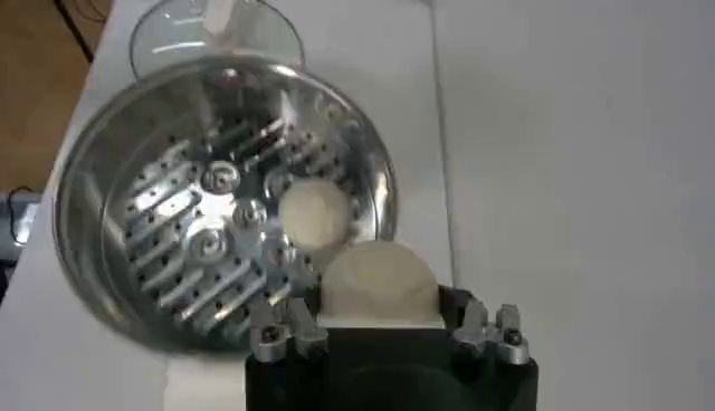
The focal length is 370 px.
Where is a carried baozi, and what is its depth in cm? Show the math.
Location: (378, 282)
Endpoints: (322, 278), (437, 284)
Span in pixels = √((437 − 322)² + (284 − 278)²) = 115 px
Real span ≈ 6.1 cm
Depth = focal length × real span / span in pixels = 370 × 6.1 / 115 = 19.6 cm
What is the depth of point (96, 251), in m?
0.336
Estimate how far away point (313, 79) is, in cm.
39.8
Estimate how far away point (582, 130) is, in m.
0.749
